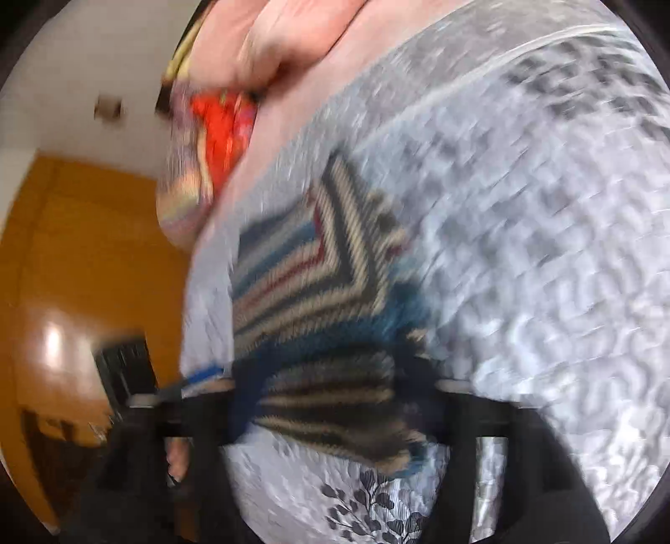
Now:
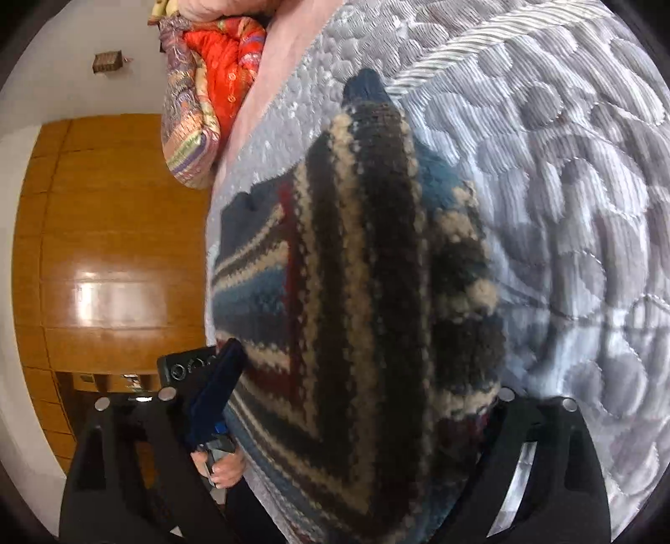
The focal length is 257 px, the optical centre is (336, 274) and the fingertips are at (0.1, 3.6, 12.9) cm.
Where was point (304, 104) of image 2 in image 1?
[298, 166]
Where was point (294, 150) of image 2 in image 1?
[290, 196]
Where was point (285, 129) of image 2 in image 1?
[282, 183]
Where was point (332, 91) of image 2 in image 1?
[317, 157]
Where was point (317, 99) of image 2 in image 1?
[308, 164]
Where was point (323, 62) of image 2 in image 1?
[313, 139]
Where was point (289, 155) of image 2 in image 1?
[286, 200]
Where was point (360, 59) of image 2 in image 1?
[337, 137]
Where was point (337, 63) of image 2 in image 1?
[323, 140]
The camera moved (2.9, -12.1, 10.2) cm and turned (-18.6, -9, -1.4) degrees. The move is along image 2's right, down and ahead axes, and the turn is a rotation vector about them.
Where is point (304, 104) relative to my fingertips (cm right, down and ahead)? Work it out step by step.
Same point in image 1: (298, 166)
Lens distortion: too large to triangulate
Depth by eye ≈ 20.2 cm
Right of the camera ≈ -3.0 cm
Down from the camera ≈ -15.9 cm
Offset = (right, down, depth) - fingertips = (-3.0, -15.9, 20.2) - (0.1, 3.6, 12.9) = (-3.1, -19.5, 7.3) cm
If I closed now, would that point be between the fingertips? no
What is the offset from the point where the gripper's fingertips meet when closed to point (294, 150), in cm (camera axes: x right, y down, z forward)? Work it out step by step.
Same point in image 1: (290, 196)
Lens distortion: too large to triangulate
Depth by eye ≈ 21.1 cm
Right of the camera ≈ -3.8 cm
Down from the camera ≈ -11.2 cm
Offset = (right, down, depth) - fingertips = (-3.8, -11.2, 21.1) - (0.1, 3.6, 12.9) = (-3.9, -14.8, 8.2) cm
If I closed now, would that point be between the fingertips? no
